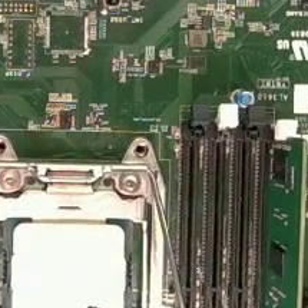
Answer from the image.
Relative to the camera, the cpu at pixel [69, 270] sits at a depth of 8.7 inches.
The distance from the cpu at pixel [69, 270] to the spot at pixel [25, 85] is 2.9 inches.
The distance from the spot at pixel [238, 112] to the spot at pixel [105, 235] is 2.7 inches.
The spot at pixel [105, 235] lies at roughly 8.7 inches from the camera.
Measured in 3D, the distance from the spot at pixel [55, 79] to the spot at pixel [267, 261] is 4.3 inches.
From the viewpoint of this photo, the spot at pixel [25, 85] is 8.6 inches away.
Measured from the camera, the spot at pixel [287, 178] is 8.5 inches away.
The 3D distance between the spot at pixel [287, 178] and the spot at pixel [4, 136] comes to 4.2 inches.
